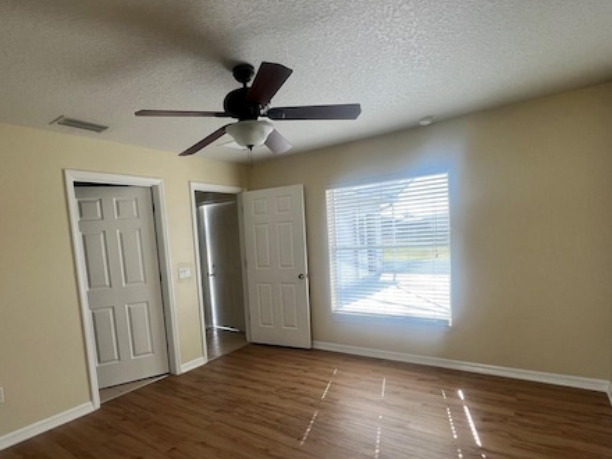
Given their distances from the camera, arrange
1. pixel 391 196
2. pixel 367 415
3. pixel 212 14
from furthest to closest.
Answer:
1. pixel 391 196
2. pixel 367 415
3. pixel 212 14

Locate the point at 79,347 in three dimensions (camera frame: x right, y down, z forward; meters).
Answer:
(-1.96, 1.01, 2.66)

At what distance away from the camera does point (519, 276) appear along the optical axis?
3252mm

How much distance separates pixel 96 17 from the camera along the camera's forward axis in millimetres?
1525

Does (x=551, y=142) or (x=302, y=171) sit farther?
(x=302, y=171)

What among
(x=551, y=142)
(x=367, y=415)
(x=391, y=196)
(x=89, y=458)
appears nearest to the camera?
(x=89, y=458)

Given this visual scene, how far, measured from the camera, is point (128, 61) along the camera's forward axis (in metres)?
1.89

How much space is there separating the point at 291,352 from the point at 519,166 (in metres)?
2.93

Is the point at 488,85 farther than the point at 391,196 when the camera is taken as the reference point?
No

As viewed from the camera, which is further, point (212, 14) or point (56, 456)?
point (56, 456)

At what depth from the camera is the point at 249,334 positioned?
4571mm

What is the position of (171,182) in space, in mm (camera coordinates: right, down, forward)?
(-1454, -475, 3620)

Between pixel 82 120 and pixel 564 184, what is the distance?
3792 mm

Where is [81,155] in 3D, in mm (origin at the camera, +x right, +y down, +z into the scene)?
(-1952, -629, 2859)

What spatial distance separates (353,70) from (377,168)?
1.66 metres

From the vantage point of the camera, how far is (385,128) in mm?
3612

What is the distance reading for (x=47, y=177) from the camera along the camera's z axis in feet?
8.59

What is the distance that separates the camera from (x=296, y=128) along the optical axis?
3310 millimetres

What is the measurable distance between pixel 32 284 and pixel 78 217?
2.37 feet

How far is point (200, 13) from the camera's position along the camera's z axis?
1.59 metres

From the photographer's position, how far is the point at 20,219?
2412 millimetres

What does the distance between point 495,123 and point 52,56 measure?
10.9 ft

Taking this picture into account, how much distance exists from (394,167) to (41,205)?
10.6ft
